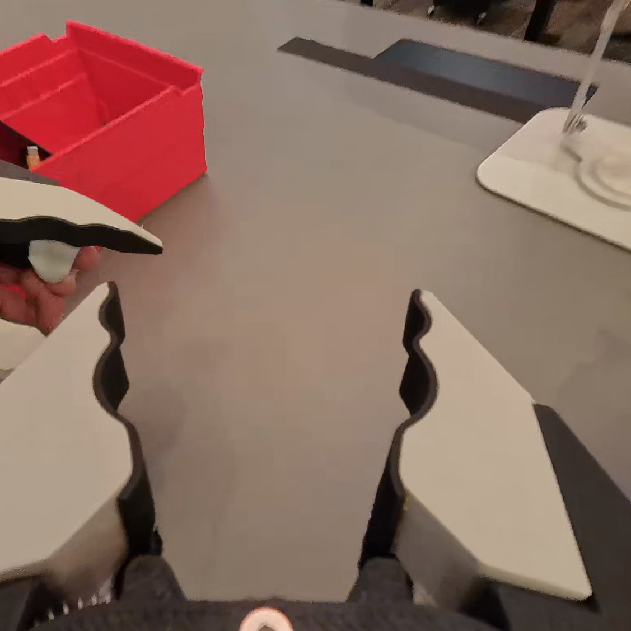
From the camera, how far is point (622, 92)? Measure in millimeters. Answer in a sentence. The depth of point (622, 92) is 558 mm.
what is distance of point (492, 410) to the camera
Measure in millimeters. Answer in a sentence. The distance from the camera to point (492, 410) comes out to 90 mm.
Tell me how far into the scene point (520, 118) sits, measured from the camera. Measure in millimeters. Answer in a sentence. The range from the camera to point (520, 118) is 527 mm.
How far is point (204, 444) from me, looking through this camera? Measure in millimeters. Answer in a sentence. Seen from the camera, point (204, 444) lies at a depth of 289 mm.
